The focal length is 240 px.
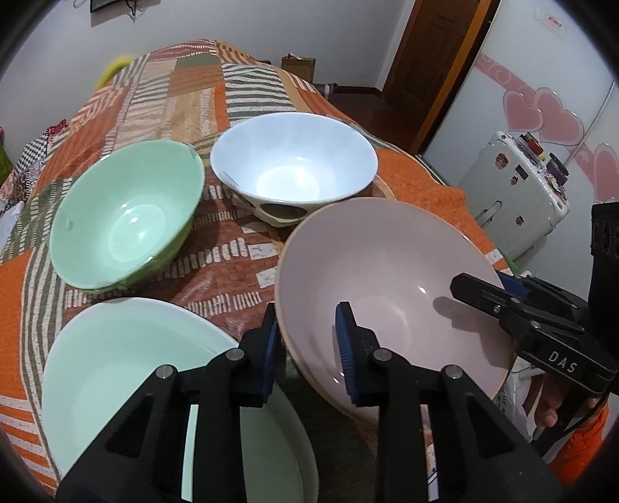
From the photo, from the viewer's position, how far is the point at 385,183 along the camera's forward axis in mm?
214

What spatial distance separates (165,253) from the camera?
0.397ft

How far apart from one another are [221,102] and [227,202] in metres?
0.260

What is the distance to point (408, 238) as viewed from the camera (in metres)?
0.172

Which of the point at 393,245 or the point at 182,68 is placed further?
the point at 182,68

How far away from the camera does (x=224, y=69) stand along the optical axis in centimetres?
37.9

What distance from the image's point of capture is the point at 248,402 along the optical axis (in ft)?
0.212

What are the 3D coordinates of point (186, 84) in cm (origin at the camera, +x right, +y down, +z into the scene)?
(-24.7, -32.9, 33.9)

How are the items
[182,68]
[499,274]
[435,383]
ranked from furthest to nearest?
[182,68] > [499,274] > [435,383]

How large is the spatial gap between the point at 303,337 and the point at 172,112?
405 millimetres

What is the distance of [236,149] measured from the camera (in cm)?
20.3

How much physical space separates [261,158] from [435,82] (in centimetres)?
197.8

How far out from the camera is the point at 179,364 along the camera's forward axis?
0.342ft

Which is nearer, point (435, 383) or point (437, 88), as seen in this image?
point (435, 383)

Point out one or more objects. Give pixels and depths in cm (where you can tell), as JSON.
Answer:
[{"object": "white spotted bowl", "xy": [294, 158], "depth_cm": 24.5}, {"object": "pink bowl", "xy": [387, 278], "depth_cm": 17.2}, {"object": "pale mint plate", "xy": [128, 372], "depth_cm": 9.8}, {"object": "green bowl", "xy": [128, 216], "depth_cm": 17.2}, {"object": "white suitcase", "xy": [515, 185]}, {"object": "patterned blanket", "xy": [240, 270], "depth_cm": 15.9}]

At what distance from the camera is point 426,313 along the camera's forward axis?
0.526ft

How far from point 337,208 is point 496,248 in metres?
0.182

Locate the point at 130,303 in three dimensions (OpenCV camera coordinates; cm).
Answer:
(-10.7, 3.2, 10.9)
